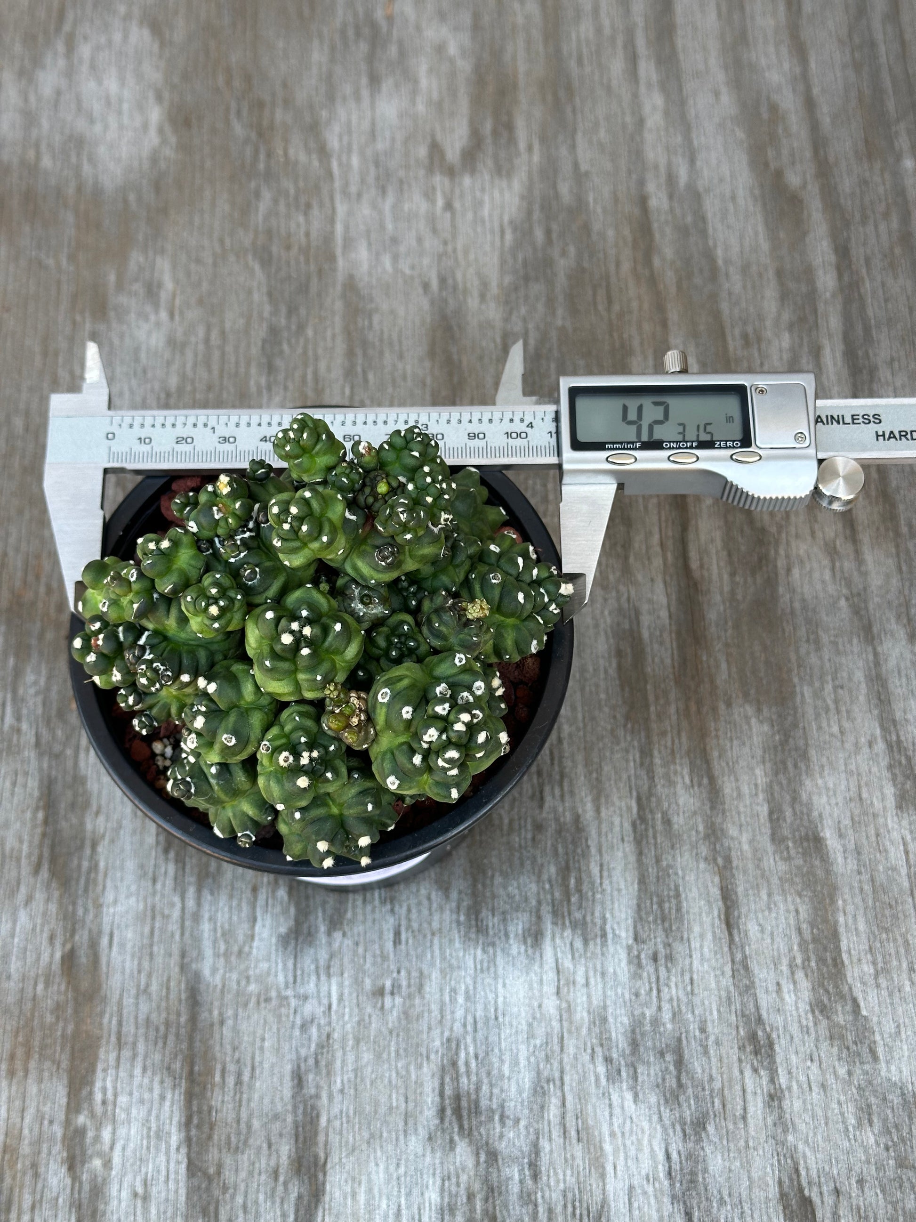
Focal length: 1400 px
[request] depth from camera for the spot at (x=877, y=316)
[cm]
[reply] Close to 42.7 centimetres.
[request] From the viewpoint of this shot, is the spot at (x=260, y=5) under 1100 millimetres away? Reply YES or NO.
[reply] YES
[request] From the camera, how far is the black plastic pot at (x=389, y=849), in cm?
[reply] That's 32.1 centimetres.
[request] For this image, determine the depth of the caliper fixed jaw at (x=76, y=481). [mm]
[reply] 348 millimetres.
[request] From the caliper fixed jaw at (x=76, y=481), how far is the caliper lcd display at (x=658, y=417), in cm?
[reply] It's about 14.6 centimetres.
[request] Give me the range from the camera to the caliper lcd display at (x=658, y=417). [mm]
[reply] 351 millimetres from the camera.
